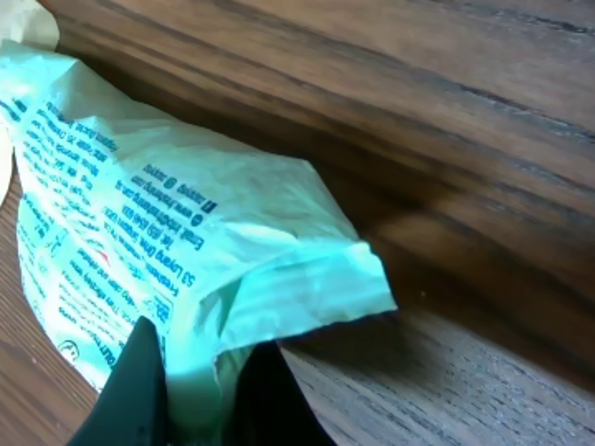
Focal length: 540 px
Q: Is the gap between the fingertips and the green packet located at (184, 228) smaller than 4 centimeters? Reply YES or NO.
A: YES
